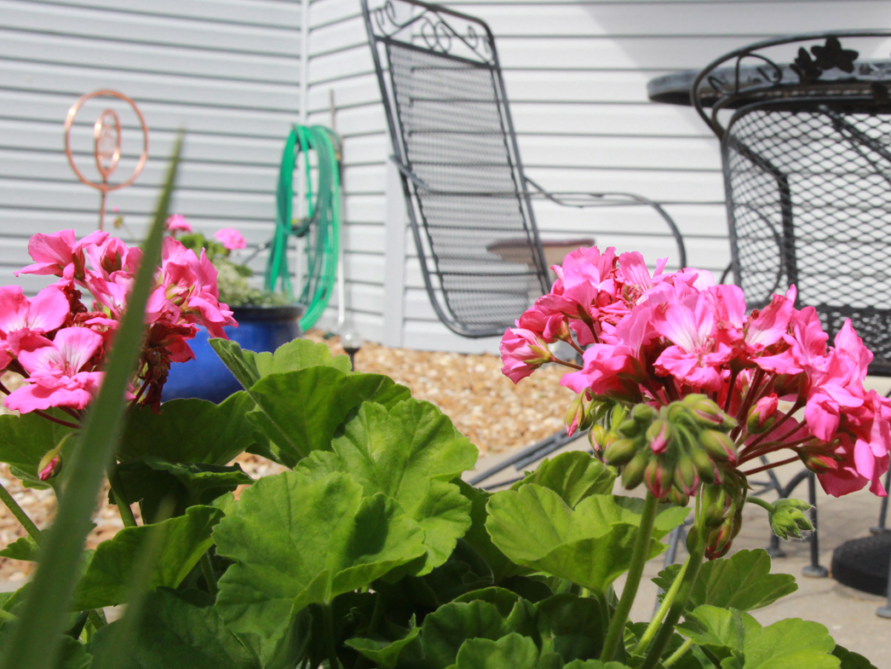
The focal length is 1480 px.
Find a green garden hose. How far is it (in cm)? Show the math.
Pixel: (310, 223)
Edges: (302, 326), (313, 125)
Size in pixels = √((313 - 302)² + (326 - 125)²) = 201 px
Physical size ≈ 57.9 cm
Depth = focal length · physical size / size in pixels = 1480 · 57.9 / 201 = 426.3 cm
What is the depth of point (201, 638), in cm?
125.2
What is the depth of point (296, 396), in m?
1.31
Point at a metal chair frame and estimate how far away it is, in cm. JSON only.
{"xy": [511, 175], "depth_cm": 257.7}
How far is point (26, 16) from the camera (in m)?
4.20
